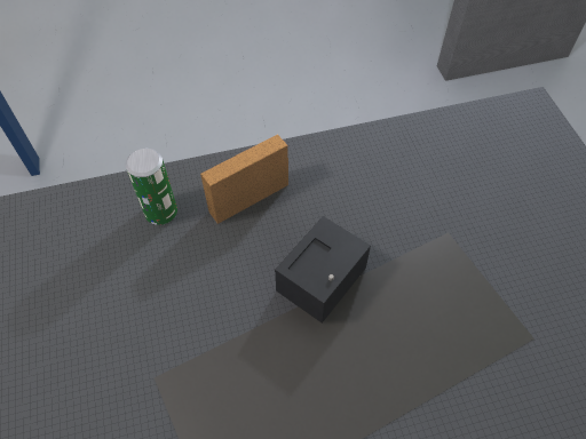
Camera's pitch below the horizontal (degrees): 57
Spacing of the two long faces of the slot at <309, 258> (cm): 3
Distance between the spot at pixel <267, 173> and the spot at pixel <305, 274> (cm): 19
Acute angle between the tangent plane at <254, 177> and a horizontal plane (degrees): 90
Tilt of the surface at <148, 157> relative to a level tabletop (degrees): 0
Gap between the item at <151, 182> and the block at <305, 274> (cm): 21
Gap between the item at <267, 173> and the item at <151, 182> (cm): 5
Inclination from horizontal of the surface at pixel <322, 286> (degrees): 0
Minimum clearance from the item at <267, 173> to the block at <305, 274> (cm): 12
